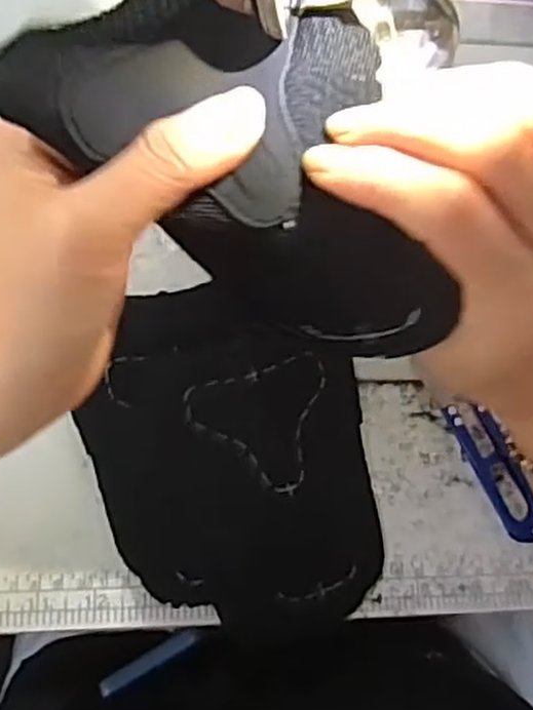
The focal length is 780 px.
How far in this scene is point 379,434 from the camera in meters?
0.392

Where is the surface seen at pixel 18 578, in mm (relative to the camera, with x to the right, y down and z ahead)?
(-115, 104, 361)

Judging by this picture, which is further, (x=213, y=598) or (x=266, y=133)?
(x=213, y=598)

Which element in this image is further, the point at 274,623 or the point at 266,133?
the point at 274,623

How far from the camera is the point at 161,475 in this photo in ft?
1.197

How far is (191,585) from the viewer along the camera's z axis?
357 mm

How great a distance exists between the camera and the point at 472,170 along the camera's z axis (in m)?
0.197

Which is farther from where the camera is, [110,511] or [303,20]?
[110,511]

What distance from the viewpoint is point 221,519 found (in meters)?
0.362

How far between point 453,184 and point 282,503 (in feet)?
0.682

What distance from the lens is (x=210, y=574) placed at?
0.357 metres

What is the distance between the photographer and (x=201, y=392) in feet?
1.205

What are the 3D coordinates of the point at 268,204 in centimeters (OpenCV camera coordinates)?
(0.1, -4.2, 22.3)

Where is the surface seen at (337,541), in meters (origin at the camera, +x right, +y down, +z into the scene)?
(0.034, 0.090, 0.371)

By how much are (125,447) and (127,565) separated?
5.5 centimetres

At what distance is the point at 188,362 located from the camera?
1.210ft

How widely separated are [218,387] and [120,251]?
0.165 metres

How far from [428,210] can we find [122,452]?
219mm

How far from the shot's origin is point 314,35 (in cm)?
22.2

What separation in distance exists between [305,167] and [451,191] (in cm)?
4.4

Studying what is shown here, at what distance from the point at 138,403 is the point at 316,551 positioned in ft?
0.360
